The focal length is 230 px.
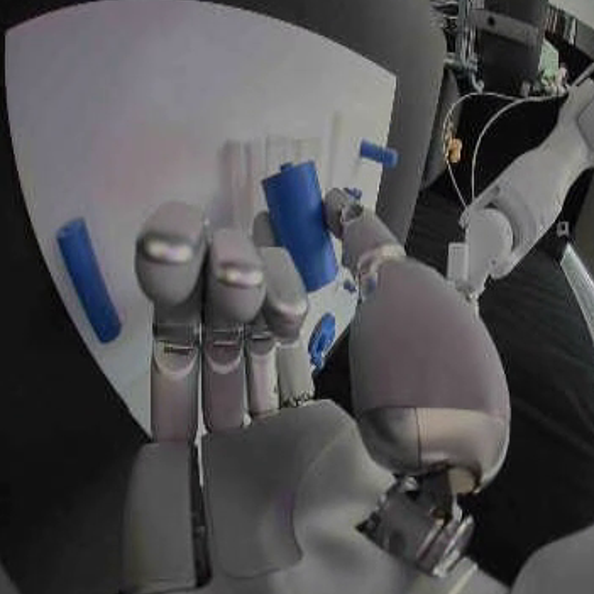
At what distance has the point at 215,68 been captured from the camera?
95 millimetres

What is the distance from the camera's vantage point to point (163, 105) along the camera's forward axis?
86mm

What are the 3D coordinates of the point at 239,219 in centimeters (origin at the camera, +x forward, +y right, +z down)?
(15.4, -4.1, -4.4)

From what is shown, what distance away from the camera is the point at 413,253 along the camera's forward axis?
1398 mm

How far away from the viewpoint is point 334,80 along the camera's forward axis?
0.162 meters

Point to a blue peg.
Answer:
(90,278)

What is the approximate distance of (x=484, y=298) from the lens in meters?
1.134

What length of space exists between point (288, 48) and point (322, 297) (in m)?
0.239

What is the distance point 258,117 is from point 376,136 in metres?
0.198

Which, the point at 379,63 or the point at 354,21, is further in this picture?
the point at 379,63

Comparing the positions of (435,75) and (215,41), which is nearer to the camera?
(215,41)

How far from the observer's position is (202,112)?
103 mm

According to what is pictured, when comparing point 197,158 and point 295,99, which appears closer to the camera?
point 197,158

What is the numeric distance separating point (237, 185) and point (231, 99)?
1.80 inches

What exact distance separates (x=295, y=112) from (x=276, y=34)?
4.9 cm

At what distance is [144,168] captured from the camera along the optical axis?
93 millimetres

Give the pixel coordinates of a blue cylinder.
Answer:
(302, 222)

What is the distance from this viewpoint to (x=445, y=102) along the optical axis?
92.6 cm

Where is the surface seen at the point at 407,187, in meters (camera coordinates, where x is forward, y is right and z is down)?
(0.477, 0.264, -0.210)
